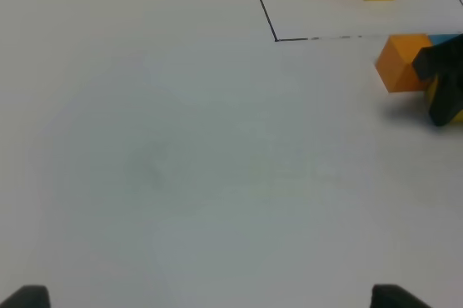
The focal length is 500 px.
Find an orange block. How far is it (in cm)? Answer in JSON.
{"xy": [400, 50], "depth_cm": 47.6}
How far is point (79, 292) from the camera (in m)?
0.346
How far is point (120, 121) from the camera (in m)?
0.446
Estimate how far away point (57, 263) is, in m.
0.358
